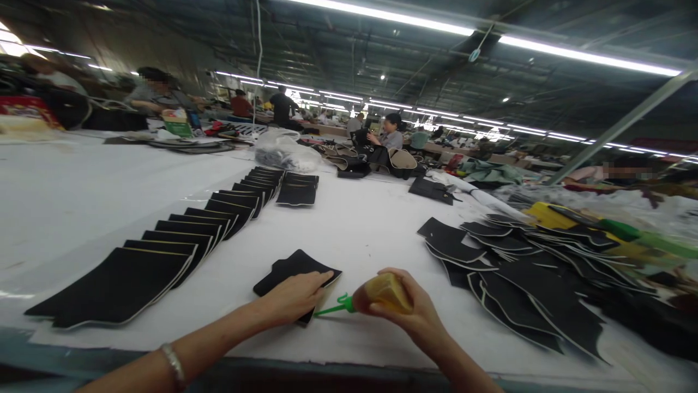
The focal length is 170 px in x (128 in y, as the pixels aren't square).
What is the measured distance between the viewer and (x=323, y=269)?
13.88 inches

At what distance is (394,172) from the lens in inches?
43.28

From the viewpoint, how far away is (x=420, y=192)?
88.1cm

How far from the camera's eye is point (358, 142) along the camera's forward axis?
195.4 centimetres

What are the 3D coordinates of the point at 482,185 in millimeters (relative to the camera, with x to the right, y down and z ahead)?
(932, -123, 1160)

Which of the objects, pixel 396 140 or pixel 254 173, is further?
pixel 396 140

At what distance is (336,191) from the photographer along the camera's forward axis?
0.728 metres

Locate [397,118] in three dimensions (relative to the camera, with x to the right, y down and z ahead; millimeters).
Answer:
(550, -1154, 1829)

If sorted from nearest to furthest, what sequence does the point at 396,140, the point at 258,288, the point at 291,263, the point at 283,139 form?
the point at 258,288
the point at 291,263
the point at 283,139
the point at 396,140

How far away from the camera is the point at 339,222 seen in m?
0.526

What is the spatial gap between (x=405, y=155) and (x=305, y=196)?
2.567 ft

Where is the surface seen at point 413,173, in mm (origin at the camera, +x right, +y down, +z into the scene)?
(477, -239, 1206)

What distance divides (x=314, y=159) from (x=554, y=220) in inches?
43.21

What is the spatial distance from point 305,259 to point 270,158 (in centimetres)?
73.8

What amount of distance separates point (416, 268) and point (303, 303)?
0.294 m

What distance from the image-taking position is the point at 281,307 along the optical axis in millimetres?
219

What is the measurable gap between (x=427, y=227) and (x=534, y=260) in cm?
28.2

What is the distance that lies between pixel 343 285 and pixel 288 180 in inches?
20.52

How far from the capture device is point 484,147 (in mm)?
4879

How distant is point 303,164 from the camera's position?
880 millimetres

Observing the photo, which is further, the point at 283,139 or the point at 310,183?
the point at 283,139

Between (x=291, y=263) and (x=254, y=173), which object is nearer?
(x=291, y=263)

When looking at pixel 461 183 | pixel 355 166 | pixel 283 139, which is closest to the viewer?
pixel 283 139
